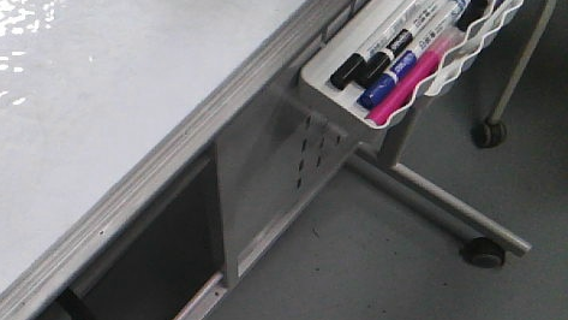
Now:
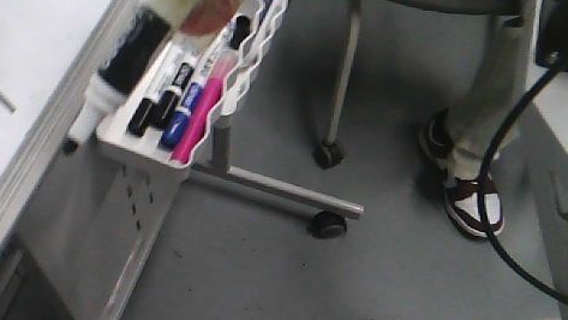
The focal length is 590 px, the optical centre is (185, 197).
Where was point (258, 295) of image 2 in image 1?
[386, 297]
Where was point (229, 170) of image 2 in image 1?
[395, 166]
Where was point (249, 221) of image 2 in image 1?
[399, 223]
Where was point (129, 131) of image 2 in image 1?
[330, 82]
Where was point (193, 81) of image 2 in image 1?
[410, 49]
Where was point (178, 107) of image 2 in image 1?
[386, 71]
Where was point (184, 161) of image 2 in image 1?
[379, 123]
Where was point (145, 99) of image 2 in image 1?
[356, 54]
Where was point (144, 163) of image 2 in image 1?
[336, 115]
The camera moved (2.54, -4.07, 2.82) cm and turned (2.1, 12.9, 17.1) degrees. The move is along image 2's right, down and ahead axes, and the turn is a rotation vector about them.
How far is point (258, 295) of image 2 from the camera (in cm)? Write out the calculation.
Match in image 1: (386, 297)
Lens distortion: small
Corrected for the turn = (386, 297) rotated by (-2.1, -12.9, -17.1) degrees = (271, 272)
Parallax in y = 272 - 295 = -23 px
Pixels from centre = 272 - 197 = 75 px
Depth = (focal length * move down - pixels from centre * move ahead) / parallax = (590 * (-4.07) - 75 * 2.82) / (-23) = (-2401.3 - 211.5) / (-23) = -2612.8 / (-23) = 113.6 cm
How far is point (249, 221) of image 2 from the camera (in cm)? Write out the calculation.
Match in image 1: (399, 223)
Lens distortion: small
Corrected for the turn = (399, 223) rotated by (-2.1, -12.9, -17.1) degrees = (261, 201)
Parallax in y = 201 - 221 = -20 px
Pixels from centre = 201 - 197 = 4 px
Depth = (focal length * move down - pixels from centre * move ahead) / parallax = (590 * (-4.07) - 4 * 2.82) / (-20) = (-2401.3 - 11.28) / (-20) = -2412.58 / (-20) = 120.6 cm
